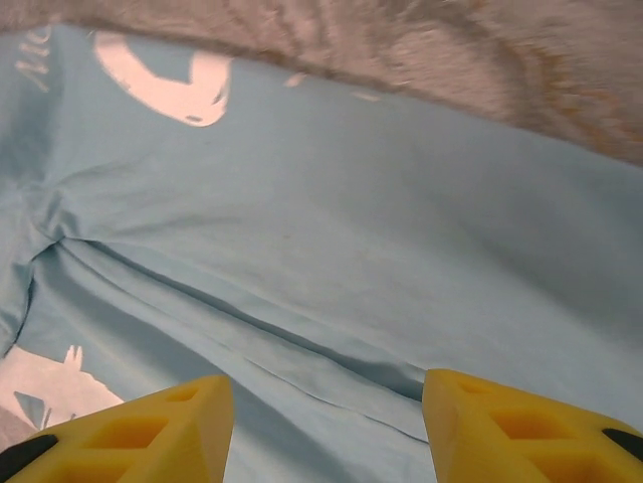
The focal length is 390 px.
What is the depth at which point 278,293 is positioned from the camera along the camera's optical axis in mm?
188

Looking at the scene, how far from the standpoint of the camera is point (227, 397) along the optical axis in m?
0.090

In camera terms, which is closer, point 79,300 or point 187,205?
point 187,205

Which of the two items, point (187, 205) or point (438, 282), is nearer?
point (438, 282)

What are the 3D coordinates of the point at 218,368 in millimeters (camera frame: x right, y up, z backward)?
(-53, -64, -197)

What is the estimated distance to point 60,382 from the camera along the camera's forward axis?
0.231 meters

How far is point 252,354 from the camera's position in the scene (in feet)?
0.631

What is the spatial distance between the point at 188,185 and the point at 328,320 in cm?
10.1

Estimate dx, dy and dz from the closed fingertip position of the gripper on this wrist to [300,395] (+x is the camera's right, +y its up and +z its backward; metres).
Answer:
(-0.011, -0.037, -0.091)

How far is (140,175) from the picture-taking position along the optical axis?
21.4cm

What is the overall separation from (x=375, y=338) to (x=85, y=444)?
128mm

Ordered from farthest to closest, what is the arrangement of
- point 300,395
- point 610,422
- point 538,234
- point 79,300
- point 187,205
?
point 79,300, point 187,205, point 300,395, point 538,234, point 610,422

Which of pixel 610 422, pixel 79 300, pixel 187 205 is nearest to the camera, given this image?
pixel 610 422

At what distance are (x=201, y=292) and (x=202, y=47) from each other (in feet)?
0.415

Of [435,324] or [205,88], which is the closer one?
[435,324]

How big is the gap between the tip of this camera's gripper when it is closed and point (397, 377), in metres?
0.088

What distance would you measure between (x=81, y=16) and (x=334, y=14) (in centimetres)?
15.5

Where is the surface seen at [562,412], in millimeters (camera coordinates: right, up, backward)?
(42, -30, -69)

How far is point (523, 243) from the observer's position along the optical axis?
0.157 m

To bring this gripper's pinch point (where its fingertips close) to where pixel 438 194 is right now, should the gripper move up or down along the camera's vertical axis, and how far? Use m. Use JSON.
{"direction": "up", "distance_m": 0.056}

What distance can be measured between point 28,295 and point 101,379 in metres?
0.076

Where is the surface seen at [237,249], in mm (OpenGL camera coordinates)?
(-43, -4, -196)

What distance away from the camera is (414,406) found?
169 millimetres

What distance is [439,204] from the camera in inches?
6.57

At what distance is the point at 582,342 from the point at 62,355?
269mm

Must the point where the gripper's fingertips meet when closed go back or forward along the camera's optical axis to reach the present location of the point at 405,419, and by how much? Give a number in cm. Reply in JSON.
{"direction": "forward", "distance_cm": 7.6}

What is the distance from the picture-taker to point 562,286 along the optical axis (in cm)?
15.3
